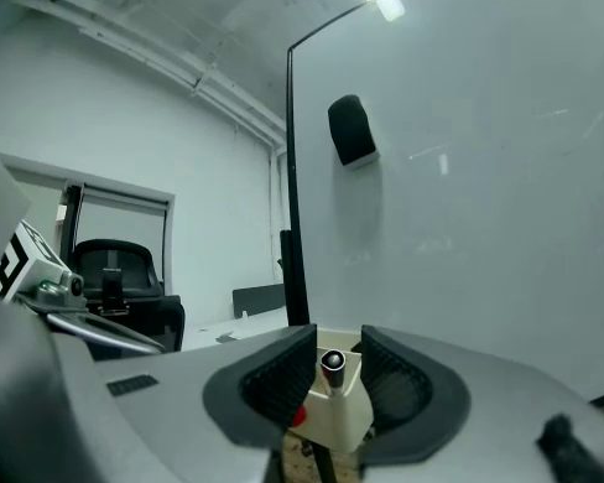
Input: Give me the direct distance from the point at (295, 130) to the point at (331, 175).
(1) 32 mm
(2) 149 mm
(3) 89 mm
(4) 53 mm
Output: 2
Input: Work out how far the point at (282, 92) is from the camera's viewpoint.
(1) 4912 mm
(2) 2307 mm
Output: 2
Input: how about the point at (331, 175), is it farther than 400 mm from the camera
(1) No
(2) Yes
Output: 1
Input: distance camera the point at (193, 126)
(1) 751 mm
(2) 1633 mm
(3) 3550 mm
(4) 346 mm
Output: 2
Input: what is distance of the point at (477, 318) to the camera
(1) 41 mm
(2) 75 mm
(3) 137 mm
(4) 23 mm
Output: 3
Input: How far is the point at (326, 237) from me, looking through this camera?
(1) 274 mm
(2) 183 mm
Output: 1
